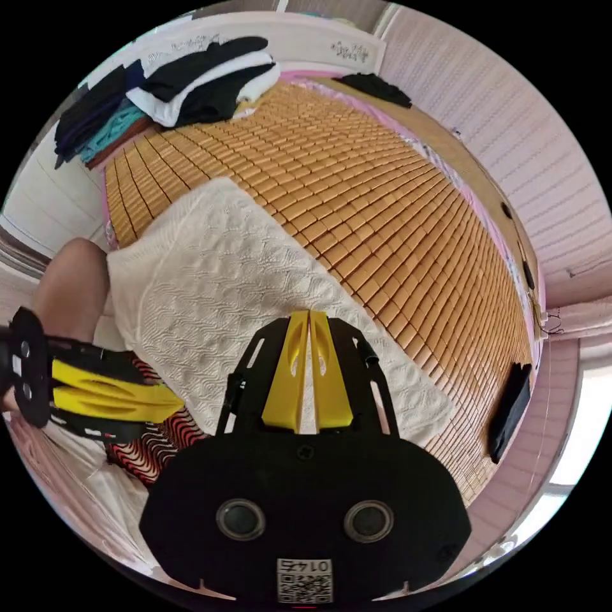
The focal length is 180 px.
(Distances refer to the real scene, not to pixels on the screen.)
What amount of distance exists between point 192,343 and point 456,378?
476mm

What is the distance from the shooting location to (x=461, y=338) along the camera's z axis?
11.78 inches

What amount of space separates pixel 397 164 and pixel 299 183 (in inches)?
13.08

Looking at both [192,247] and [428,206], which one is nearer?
[192,247]

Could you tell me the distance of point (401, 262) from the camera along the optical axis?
11.68 inches

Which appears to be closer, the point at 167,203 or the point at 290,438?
the point at 290,438

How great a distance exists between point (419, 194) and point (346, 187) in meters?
0.23

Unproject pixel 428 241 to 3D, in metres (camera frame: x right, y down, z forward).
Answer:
(0.264, -0.155, 0.324)

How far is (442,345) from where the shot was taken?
0.28 m

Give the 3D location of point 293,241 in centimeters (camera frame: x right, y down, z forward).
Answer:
(-2.2, -10.5, 25.6)

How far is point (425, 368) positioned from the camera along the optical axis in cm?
26.4

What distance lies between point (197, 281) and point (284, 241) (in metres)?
0.14

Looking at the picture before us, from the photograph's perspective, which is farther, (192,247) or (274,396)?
(192,247)

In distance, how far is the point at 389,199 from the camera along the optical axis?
324 mm

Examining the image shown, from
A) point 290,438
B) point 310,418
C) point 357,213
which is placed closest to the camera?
point 290,438

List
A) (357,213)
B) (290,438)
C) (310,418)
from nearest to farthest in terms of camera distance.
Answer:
(290,438) → (310,418) → (357,213)

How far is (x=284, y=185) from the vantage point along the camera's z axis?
0.928 ft

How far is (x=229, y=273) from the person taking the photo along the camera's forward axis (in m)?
0.23

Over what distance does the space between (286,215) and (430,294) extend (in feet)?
0.99

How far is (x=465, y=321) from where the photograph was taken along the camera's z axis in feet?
1.01

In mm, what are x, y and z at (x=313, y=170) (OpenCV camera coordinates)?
(12, -292, 302)

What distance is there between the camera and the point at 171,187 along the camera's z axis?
0.802 ft

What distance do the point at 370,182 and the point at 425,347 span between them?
14.19 inches
